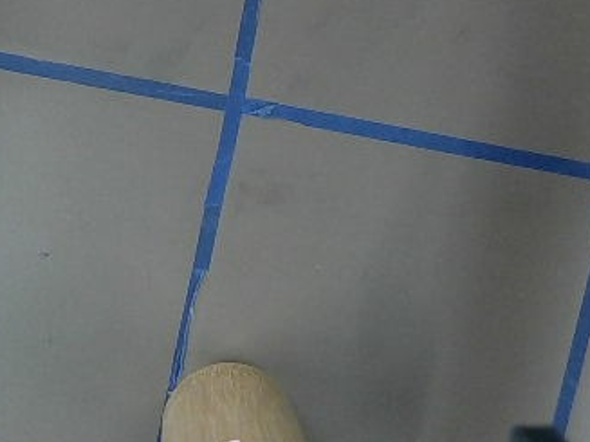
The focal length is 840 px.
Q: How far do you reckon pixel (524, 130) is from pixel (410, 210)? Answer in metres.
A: Around 0.082 metres, point to point.
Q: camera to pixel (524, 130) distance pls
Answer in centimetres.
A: It's 51.7 centimetres away.
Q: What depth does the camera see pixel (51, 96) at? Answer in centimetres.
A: It's about 47.3 centimetres away.
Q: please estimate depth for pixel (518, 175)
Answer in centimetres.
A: 52.2 centimetres.
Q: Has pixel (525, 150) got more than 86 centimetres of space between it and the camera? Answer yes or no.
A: No
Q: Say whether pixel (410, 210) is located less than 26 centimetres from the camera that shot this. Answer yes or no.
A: No
